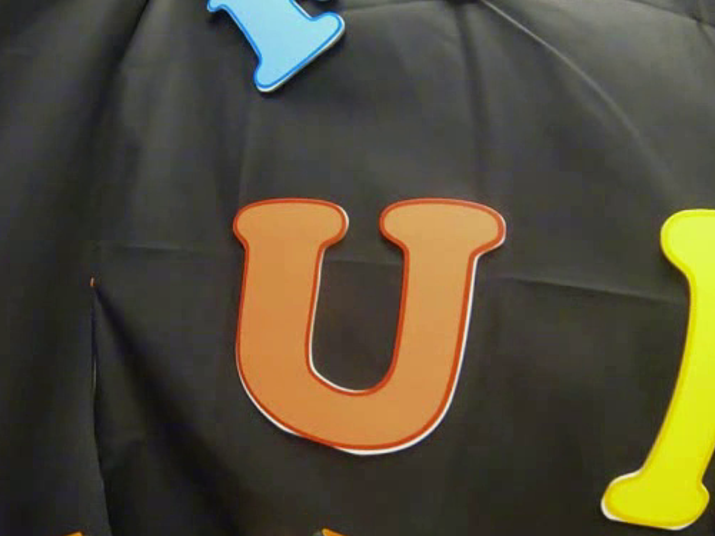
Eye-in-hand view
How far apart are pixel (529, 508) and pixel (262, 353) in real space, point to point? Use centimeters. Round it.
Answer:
36 centimetres
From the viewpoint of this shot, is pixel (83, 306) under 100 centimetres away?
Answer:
Yes
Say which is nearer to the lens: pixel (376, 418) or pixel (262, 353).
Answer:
Pixel (376, 418)
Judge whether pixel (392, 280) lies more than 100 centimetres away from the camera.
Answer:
No
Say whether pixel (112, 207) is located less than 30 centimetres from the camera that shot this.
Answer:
No
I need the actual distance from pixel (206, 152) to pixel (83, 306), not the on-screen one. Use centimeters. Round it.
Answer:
33 centimetres
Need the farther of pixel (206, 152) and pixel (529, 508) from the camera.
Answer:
Pixel (206, 152)
